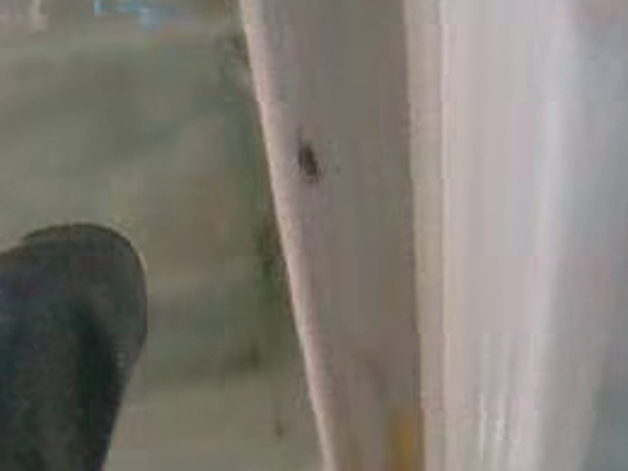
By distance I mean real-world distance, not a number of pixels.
The Euclidean distance from the point at 544,411 to the point at 266,402 measures 349 mm.
Along the camera's viewing axis, the point at 450,438 is 334 mm out.
Along the optical axis, the point at 121,49 is offset behind the point at 544,411 by 192 mm.
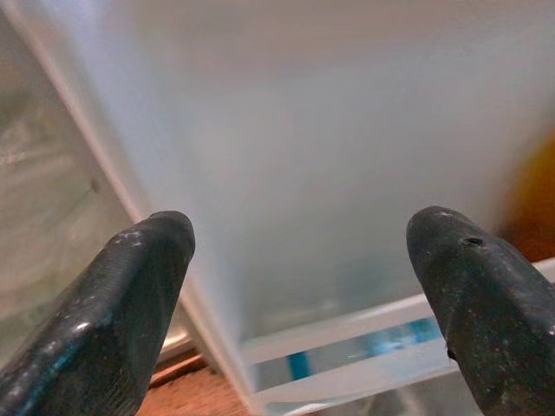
The Euclidean distance from the point at 212,308 to the point at 264,375 measures 97 mm.
Along the camera's viewing axis, the point at 97,268 is 65 mm out.
